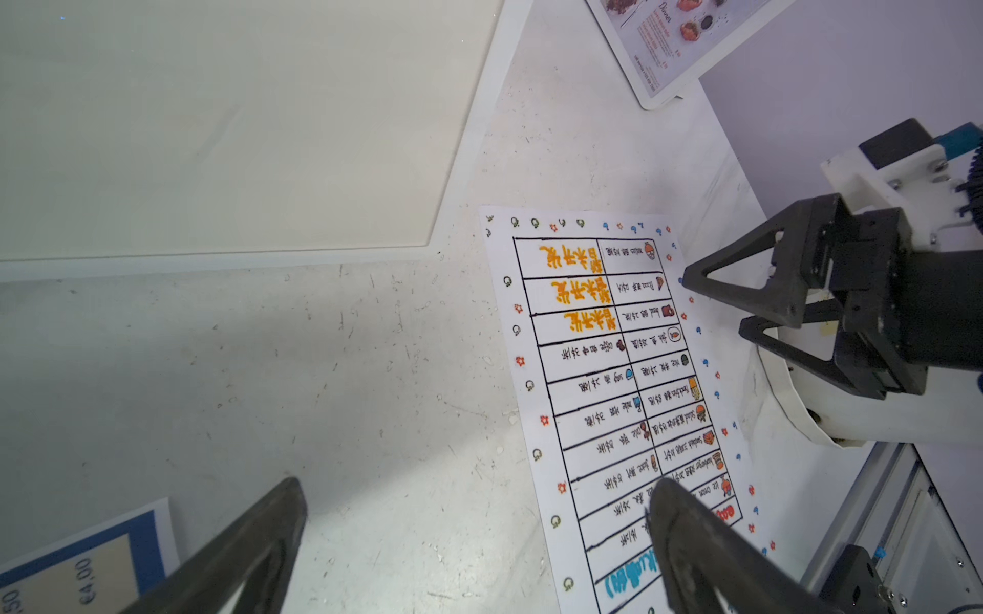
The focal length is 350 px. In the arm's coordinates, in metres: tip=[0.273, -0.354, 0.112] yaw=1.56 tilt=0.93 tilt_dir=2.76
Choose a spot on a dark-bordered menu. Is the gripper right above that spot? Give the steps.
Dark-bordered menu: pixel (80, 564)
Where the gripper would land: (404, 475)
Error right in the image ≈ -0.112 m
Error up in the image ≈ -0.023 m
Image right, in the arm's axes = (cos(yaw), sin(yaw)) = (cos(1.56), sin(1.56)) = (0.011, 1.000)
Image up, in the arm's axes = (-sin(yaw), cos(yaw)) = (-1.000, 0.011)
Move = error right · image right + error up · image up = -0.112 · (0.011, 1.000) + (-0.023) · (-1.000, 0.011) = (0.022, -0.112) m
Target = tip + move = (0.273, -0.354) + (0.022, -0.112) = (0.295, -0.466) m
Length of the move = √(0.022² + (-0.112)²) = 0.114 m
Lined up (within 0.02 m)? 0.114 ≥ 0.02, so no
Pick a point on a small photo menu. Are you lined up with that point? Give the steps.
Small photo menu: pixel (666, 42)
Where the gripper would land: (404, 475)
Error right in the image ≈ 0.216 m
Error up in the image ≈ 0.357 m
Image right, in the arm's axes = (cos(yaw), sin(yaw)) = (cos(1.56), sin(1.56)) = (0.011, 1.000)
Image up, in the arm's axes = (-sin(yaw), cos(yaw)) = (-1.000, 0.011)
Move = error right · image right + error up · image up = 0.216 · (0.011, 1.000) + 0.357 · (-1.000, 0.011) = (-0.355, 0.220) m
Target = tip + move = (0.273, -0.354) + (-0.355, 0.220) = (-0.082, -0.134) m
Length of the move = √((-0.355)² + 0.220²) = 0.418 m
Lined up (within 0.02 m)? 0.418 ≥ 0.02, so no
